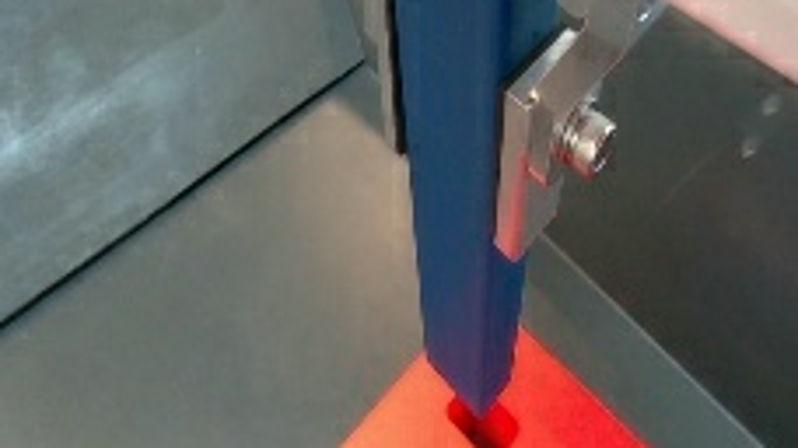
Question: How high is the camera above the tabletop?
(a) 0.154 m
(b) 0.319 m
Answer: b

